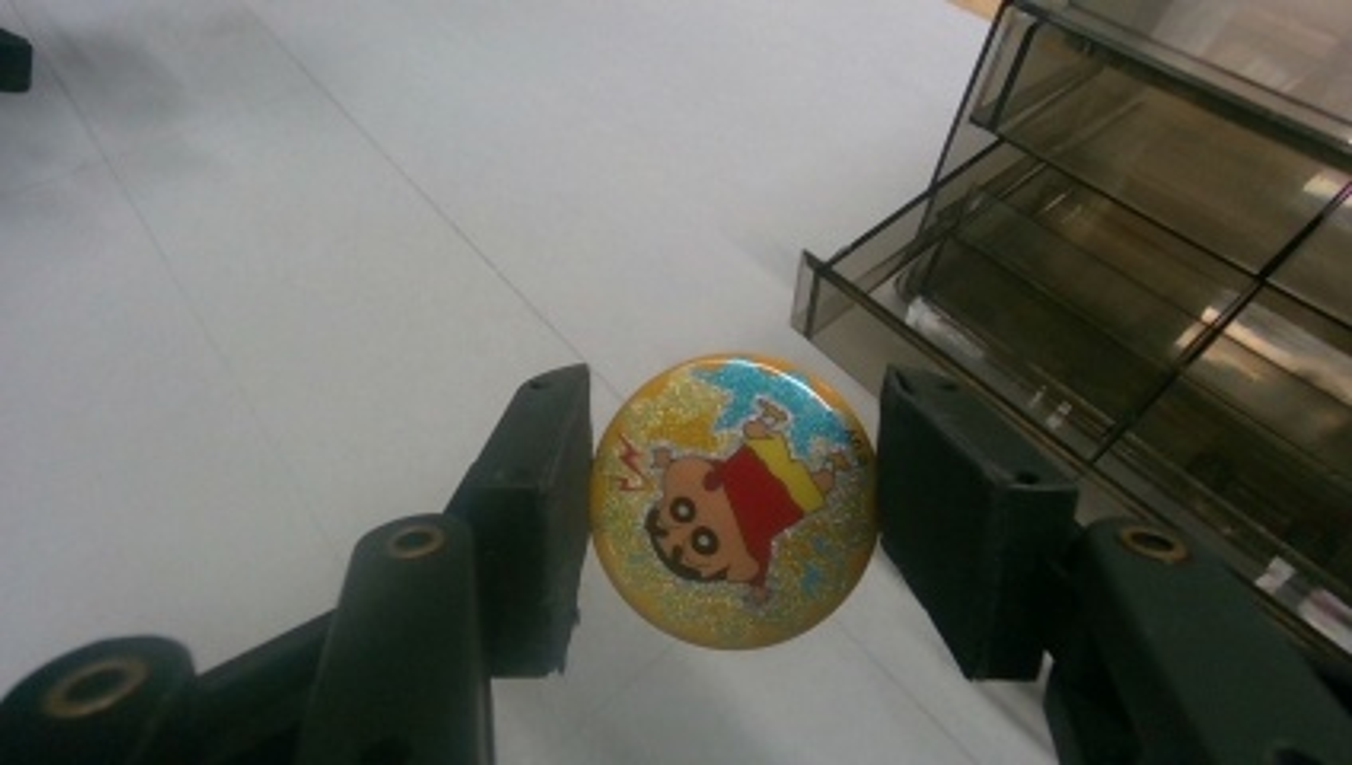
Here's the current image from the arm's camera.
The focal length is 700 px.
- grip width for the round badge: 3.5 cm
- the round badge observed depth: 8.4 cm
